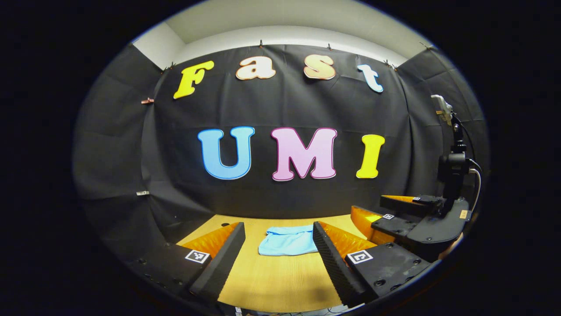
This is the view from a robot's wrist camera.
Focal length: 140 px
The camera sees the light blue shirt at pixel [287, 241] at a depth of 55.2 centimeters.
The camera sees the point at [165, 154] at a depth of 71.8 centimeters.
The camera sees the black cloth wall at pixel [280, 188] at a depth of 75.5 centimeters.
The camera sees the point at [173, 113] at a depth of 70.9 centimeters.
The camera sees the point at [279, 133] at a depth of 71.5 centimeters.
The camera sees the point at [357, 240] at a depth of 8.3 centimeters.
